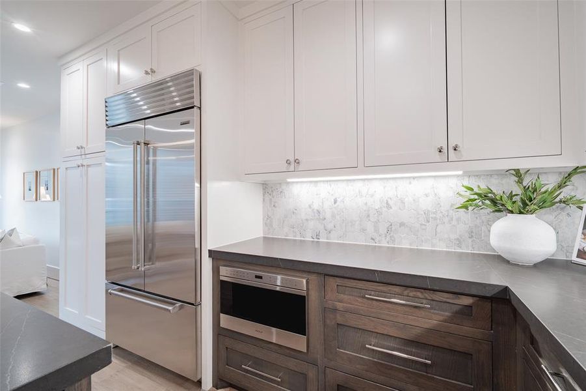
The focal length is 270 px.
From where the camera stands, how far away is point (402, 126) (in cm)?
160

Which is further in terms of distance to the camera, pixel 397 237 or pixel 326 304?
pixel 397 237

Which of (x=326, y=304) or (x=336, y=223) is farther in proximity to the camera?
(x=336, y=223)

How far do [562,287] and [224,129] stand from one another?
6.53ft

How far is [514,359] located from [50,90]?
5409 mm

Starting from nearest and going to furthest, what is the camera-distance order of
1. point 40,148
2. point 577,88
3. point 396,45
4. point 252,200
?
point 577,88
point 396,45
point 252,200
point 40,148

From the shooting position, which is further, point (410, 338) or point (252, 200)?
point (252, 200)

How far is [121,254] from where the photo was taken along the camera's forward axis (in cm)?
217

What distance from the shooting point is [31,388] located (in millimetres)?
476

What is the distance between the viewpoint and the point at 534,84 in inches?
52.1

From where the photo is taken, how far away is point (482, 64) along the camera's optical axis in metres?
1.42

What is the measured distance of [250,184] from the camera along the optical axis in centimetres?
231

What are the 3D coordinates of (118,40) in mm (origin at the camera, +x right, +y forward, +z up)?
(-1474, 2316, 1307)

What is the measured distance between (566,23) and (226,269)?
2.19 m

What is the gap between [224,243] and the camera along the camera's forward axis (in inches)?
78.2

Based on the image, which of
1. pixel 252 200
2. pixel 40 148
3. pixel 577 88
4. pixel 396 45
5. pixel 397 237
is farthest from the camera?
pixel 40 148

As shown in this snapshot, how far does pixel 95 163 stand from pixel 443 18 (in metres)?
2.87

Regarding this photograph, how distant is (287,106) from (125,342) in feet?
7.24

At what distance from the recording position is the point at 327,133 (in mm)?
1819

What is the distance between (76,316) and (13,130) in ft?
17.4

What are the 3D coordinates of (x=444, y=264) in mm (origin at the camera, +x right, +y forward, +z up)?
(782, 1418, -354)

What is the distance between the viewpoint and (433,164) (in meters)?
1.52

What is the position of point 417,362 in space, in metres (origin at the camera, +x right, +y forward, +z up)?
(0.56, 1.25, -0.76)
